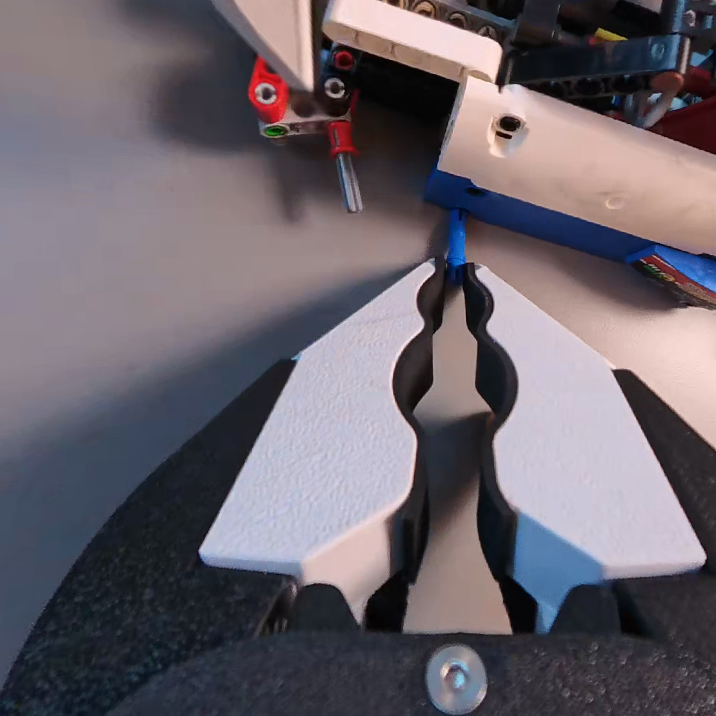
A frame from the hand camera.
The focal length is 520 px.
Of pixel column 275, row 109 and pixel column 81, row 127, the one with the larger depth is pixel column 81, row 127.
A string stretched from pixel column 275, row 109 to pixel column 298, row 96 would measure 0.009 metres.
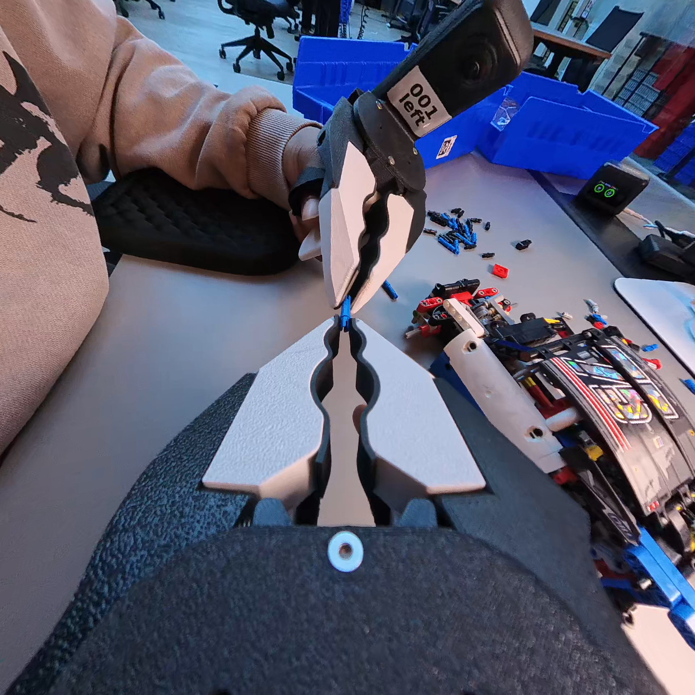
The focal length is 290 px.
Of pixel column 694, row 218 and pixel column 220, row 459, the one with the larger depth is pixel column 694, row 218.
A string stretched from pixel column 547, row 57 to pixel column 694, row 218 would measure 2.331 metres.
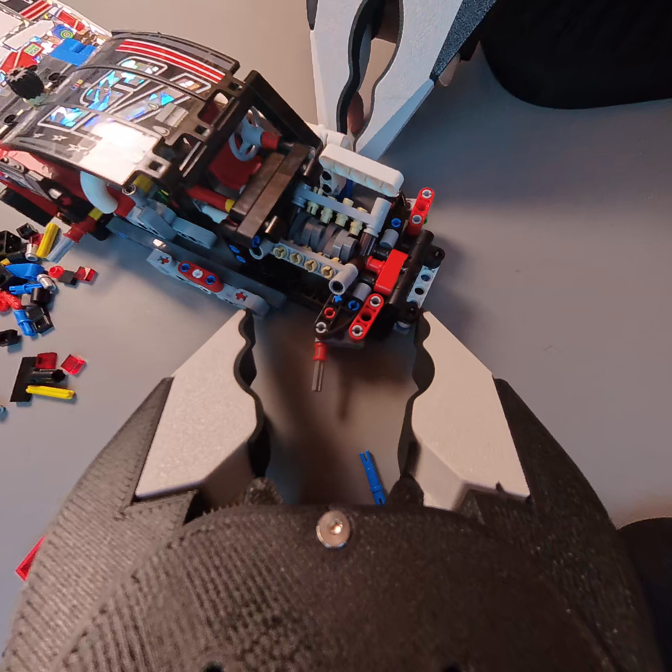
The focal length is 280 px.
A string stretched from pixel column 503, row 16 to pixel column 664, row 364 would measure 0.242 metres.
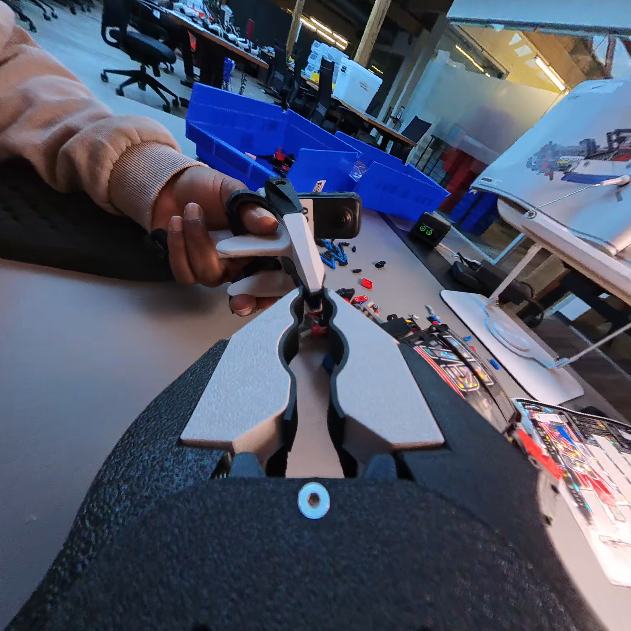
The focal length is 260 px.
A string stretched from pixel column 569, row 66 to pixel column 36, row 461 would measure 6.017 metres.
